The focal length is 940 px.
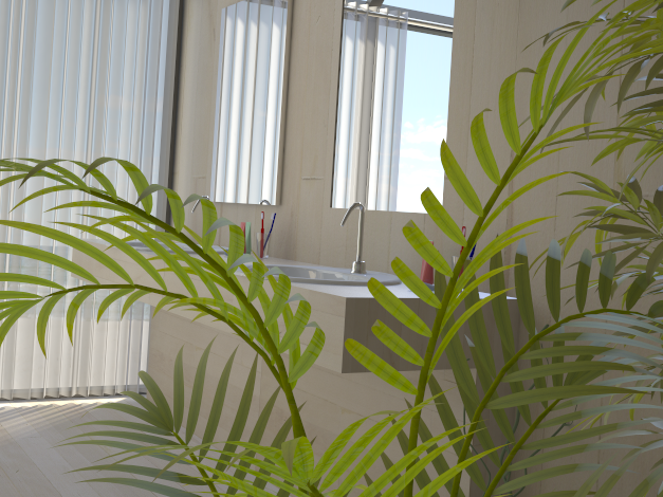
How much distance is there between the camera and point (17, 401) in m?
4.35

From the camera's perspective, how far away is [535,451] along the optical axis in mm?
2254

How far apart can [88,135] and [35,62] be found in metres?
0.41

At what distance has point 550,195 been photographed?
236 cm

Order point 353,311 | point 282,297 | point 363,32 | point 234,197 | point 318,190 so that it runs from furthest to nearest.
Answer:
point 234,197
point 318,190
point 363,32
point 353,311
point 282,297

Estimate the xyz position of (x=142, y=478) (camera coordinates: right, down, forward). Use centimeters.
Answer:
(-66, 80, 329)

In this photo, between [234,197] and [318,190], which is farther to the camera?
[234,197]

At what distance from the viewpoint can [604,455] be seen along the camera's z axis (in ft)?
7.20

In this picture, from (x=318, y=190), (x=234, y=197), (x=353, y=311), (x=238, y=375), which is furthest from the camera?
(x=234, y=197)

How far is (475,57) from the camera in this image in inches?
104

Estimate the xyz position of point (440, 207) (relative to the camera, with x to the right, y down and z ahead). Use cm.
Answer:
(9, -3, 73)

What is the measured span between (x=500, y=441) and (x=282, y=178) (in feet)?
5.08

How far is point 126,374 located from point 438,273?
12.1 feet

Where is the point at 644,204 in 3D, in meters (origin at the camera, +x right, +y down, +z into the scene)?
(0.70, -0.10, 2.11)

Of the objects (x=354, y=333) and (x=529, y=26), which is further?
(x=529, y=26)

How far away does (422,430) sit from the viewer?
1.03m

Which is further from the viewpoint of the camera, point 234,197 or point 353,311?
point 234,197

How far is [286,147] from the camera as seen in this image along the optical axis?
3617 mm

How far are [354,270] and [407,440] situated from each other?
6.00 feet

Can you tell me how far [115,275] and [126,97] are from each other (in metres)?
1.12

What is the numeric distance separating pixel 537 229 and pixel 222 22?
2.24 m

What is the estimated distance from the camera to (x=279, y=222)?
3643mm

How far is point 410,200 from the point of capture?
289cm
